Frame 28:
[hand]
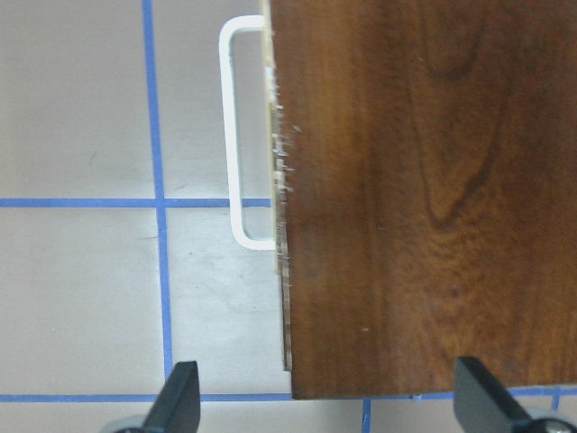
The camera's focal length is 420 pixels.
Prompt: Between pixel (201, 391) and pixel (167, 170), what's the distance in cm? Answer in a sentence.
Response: The straight-line distance between pixel (201, 391) and pixel (167, 170) is 25.9 cm.

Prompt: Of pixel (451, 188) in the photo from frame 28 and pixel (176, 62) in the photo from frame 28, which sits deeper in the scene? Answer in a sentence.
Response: From the camera's viewpoint, the farther of pixel (451, 188) in the photo from frame 28 and pixel (176, 62) in the photo from frame 28 is pixel (176, 62) in the photo from frame 28.

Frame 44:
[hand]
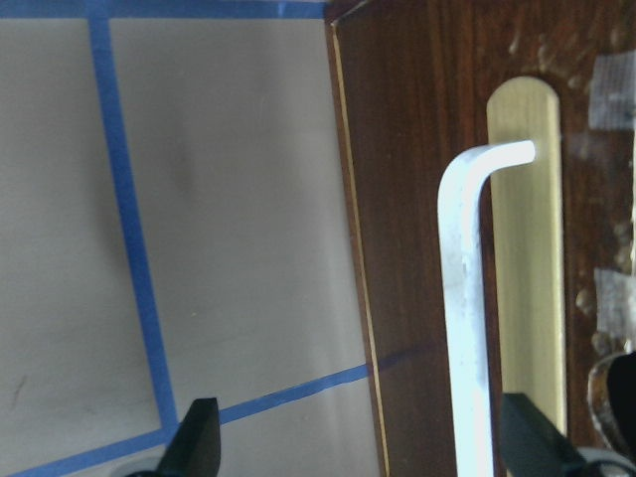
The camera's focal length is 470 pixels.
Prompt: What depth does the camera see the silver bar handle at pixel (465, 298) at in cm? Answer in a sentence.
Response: The depth at the silver bar handle at pixel (465, 298) is 17.0 cm.

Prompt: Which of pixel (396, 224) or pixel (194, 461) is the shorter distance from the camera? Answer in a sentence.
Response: Pixel (396, 224) and pixel (194, 461) differ in depth, and the closer of them is pixel (194, 461).

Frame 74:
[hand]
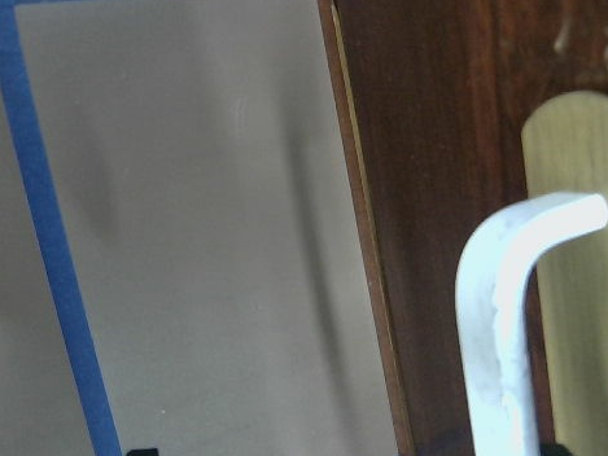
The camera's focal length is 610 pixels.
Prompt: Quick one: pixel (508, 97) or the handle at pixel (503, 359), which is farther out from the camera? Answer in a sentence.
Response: Seen from the camera, of the handle at pixel (503, 359) and pixel (508, 97) the further one is pixel (508, 97).

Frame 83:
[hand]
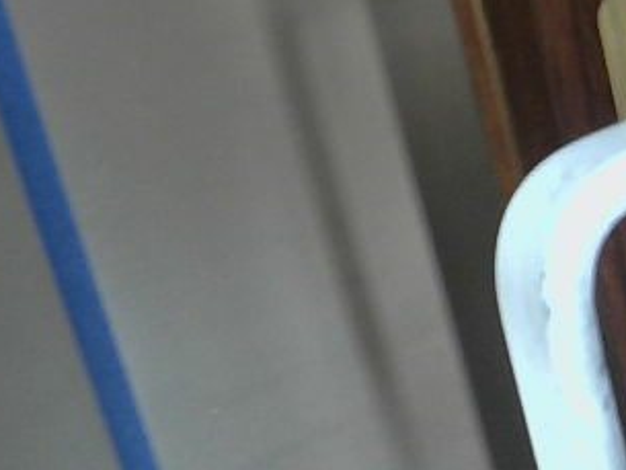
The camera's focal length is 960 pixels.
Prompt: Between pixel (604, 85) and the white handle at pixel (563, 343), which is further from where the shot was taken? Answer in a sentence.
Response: Comparing how far the white handle at pixel (563, 343) and pixel (604, 85) are from the camera, the farther is pixel (604, 85).

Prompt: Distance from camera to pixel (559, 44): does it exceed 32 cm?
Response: No

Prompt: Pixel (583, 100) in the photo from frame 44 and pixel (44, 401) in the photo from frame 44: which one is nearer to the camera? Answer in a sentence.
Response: Pixel (583, 100) in the photo from frame 44 and pixel (44, 401) in the photo from frame 44 differ in depth, and the closer of them is pixel (583, 100) in the photo from frame 44.

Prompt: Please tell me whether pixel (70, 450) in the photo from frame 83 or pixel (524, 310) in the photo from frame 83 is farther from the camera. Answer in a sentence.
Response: Seen from the camera, of pixel (70, 450) in the photo from frame 83 and pixel (524, 310) in the photo from frame 83 the further one is pixel (70, 450) in the photo from frame 83.

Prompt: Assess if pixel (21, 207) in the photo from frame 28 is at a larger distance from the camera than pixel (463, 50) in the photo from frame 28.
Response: Yes

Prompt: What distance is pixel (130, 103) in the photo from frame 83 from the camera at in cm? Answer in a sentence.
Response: Along the camera's viewing axis, pixel (130, 103) in the photo from frame 83 is 26.2 cm out.

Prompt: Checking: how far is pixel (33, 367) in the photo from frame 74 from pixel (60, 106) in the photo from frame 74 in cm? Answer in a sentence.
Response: The distance of pixel (33, 367) in the photo from frame 74 from pixel (60, 106) in the photo from frame 74 is about 10.3 cm.

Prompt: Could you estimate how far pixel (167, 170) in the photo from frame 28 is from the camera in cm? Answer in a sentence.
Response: In camera coordinates, pixel (167, 170) in the photo from frame 28 has a depth of 45.7 cm.

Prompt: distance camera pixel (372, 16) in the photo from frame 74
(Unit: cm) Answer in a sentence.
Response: Pixel (372, 16) in the photo from frame 74 is at a depth of 24.4 cm.

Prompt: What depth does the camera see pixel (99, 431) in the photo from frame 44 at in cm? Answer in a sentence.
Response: The distance between the lens and pixel (99, 431) in the photo from frame 44 is 27.0 cm.

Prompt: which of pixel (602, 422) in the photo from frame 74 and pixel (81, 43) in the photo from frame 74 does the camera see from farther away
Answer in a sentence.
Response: Of pixel (602, 422) in the photo from frame 74 and pixel (81, 43) in the photo from frame 74, the one sitting further away is pixel (81, 43) in the photo from frame 74.

